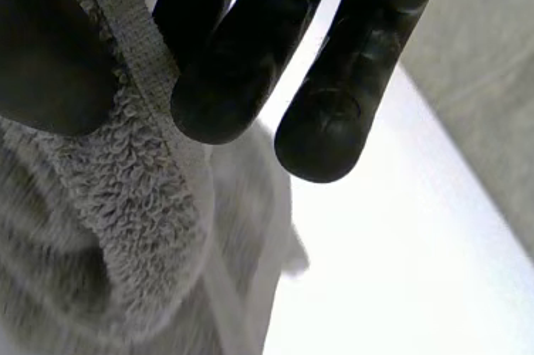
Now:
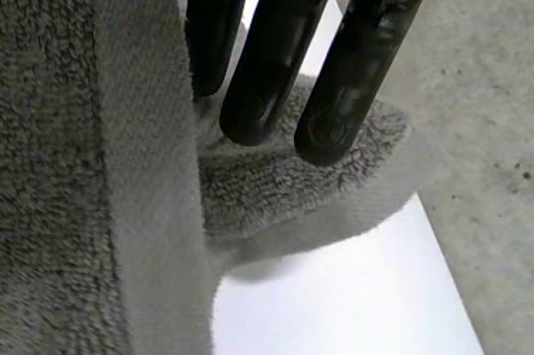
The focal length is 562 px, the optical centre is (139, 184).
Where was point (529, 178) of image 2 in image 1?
out of view
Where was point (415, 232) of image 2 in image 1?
[532, 289]
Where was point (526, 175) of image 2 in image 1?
out of view
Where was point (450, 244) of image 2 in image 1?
out of view
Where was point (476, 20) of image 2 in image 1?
out of view
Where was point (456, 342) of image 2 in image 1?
out of view
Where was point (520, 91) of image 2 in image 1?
out of view
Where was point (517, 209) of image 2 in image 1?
out of view
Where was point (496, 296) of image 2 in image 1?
out of view
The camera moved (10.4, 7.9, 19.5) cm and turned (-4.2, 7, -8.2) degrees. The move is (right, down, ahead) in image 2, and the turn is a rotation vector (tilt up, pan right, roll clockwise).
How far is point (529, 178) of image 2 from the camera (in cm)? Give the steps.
In image 1: out of view, so can't triangulate
Estimated depth ≈ 42.1 cm
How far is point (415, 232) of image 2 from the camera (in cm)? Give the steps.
In image 1: (532, 289)
Lens distortion: too large to triangulate
Estimated depth ≈ 42.1 cm
